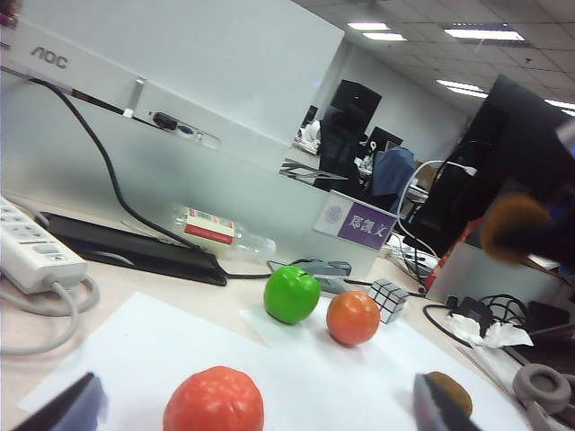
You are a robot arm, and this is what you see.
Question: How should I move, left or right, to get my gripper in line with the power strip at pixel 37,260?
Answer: left

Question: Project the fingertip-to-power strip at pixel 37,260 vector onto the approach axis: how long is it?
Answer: 26.2cm

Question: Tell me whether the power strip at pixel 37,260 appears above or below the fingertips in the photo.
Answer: above

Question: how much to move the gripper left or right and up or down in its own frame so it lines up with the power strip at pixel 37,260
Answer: left 24.5cm, down 15.2cm

